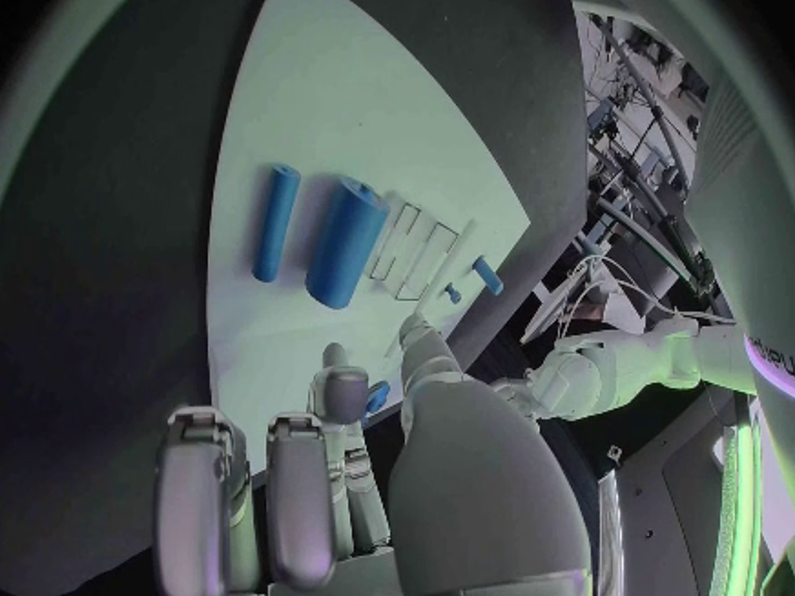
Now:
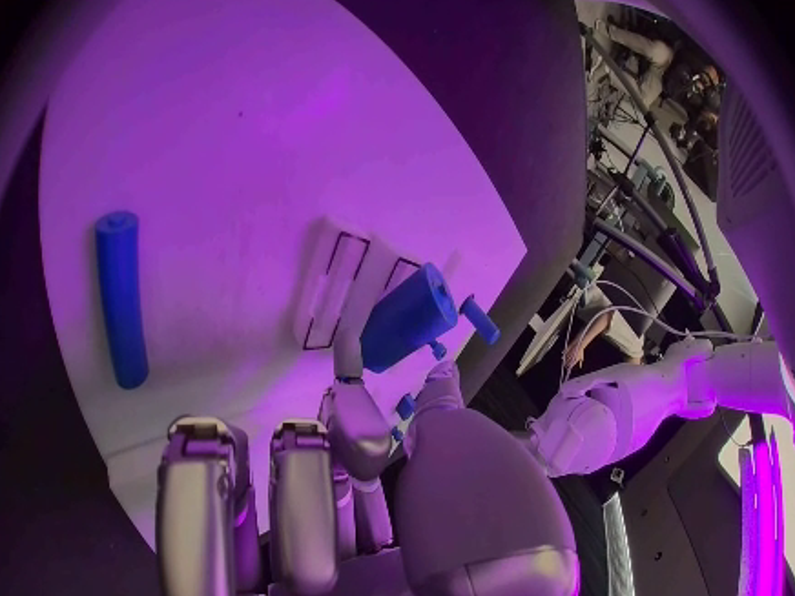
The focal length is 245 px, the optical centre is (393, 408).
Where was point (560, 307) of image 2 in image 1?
[566, 280]
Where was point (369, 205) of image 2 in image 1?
[420, 186]
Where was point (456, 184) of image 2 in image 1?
[476, 173]
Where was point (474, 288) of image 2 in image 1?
[485, 250]
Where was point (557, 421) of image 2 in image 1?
[548, 369]
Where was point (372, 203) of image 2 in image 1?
[423, 184]
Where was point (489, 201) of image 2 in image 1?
[499, 184]
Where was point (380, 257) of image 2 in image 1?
[425, 221]
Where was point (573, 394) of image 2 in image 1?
[565, 350]
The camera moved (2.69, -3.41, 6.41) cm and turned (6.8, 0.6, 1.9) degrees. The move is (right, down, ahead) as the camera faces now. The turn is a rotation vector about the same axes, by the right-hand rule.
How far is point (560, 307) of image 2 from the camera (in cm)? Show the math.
Match in image 1: (566, 280)
Lens distortion: too large to triangulate
Estimated depth ≈ 136.5 cm
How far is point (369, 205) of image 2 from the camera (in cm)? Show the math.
Match in image 1: (420, 186)
Lens distortion: too large to triangulate
Estimated depth ≈ 10.6 cm
